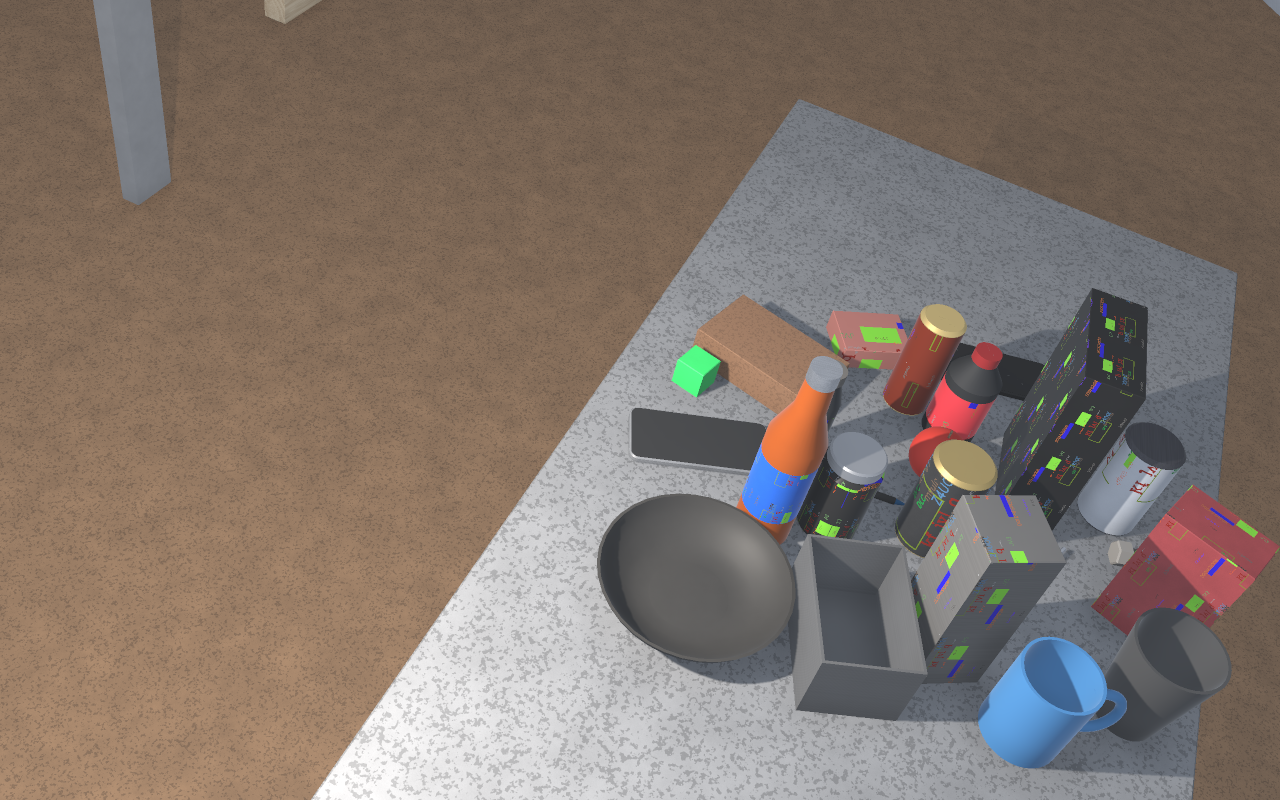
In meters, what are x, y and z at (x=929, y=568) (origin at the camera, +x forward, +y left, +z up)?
(1.092, -0.266, -0.155)

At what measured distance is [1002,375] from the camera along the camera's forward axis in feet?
4.774

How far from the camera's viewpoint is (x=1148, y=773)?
110.8 centimetres

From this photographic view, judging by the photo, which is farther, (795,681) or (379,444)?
(379,444)

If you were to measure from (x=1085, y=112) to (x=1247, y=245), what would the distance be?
0.672m

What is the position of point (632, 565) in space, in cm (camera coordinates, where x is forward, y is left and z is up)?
(115.1, 0.7, -16.0)

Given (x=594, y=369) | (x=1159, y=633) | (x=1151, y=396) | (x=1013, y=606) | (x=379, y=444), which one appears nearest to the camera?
(x=1013, y=606)

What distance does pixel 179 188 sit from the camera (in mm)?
2669

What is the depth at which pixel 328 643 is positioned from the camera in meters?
1.958

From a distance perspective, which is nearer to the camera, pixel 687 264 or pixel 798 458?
pixel 798 458

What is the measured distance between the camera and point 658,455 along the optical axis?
4.126 ft

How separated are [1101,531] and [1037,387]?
0.173 metres

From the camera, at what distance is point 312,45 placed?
3166 mm

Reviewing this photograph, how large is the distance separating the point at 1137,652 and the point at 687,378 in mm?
537

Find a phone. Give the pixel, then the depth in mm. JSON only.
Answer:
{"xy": [693, 441], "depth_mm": 1281}

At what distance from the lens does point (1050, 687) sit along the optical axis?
111.3 centimetres

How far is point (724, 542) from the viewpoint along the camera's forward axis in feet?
3.888

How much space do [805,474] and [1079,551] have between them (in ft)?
1.208

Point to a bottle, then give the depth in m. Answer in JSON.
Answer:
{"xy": [791, 452], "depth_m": 1.108}
